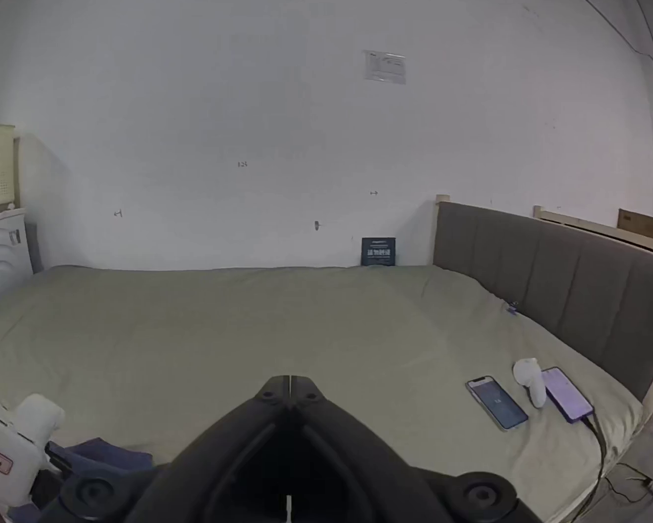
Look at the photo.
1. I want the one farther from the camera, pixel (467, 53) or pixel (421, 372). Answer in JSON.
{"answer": "pixel (467, 53)"}
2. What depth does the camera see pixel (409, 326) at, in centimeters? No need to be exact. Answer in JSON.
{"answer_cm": 73}
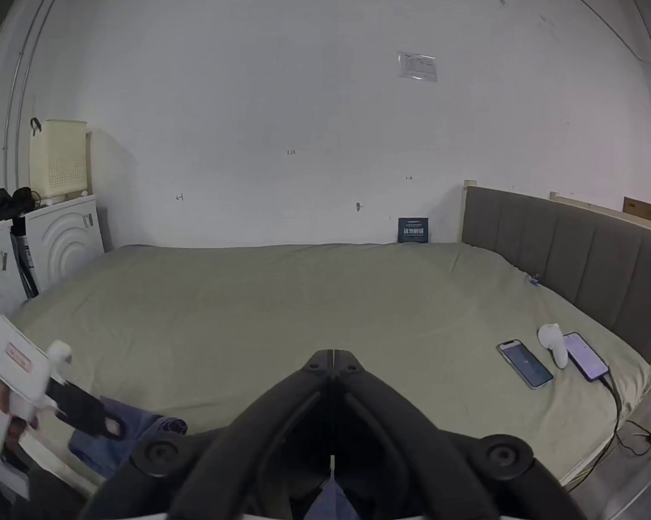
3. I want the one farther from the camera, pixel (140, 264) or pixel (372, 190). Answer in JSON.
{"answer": "pixel (372, 190)"}
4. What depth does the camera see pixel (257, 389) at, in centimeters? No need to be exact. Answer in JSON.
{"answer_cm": 39}
